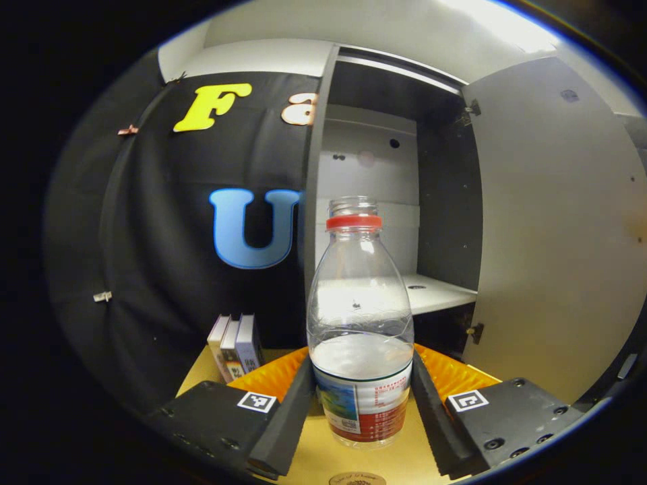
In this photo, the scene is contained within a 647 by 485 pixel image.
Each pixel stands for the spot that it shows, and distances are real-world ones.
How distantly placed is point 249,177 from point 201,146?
263 mm

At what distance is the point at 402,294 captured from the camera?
10.4 centimetres

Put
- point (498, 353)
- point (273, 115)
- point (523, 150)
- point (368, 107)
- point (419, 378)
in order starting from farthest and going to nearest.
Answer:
point (273, 115), point (368, 107), point (498, 353), point (523, 150), point (419, 378)

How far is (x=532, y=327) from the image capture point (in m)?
0.215

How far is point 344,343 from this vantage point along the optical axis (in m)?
0.096

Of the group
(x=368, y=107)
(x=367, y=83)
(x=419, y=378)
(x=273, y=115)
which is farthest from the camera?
(x=273, y=115)

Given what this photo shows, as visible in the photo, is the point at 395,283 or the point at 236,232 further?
the point at 236,232

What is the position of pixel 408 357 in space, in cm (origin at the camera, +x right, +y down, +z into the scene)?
(4.2, 7.0, 9.3)

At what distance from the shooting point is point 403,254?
0.632 m

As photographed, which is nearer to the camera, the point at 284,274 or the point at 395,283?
the point at 395,283

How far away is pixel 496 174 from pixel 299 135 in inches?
28.37

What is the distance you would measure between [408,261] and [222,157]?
77.1 cm

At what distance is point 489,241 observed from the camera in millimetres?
347

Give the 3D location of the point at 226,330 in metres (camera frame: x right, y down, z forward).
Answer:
(-0.226, 0.217, 0.412)

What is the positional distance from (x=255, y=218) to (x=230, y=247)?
0.138m

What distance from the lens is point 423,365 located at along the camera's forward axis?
0.314 ft

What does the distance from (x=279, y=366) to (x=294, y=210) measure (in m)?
0.659

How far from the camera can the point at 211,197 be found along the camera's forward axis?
667 millimetres

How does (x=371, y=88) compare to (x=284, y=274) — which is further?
(x=284, y=274)

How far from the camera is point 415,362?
10.2 cm

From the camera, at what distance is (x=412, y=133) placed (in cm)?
61.5

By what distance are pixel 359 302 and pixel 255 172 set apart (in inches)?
28.97

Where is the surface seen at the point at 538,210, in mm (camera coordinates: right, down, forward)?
(362, -66, 227)
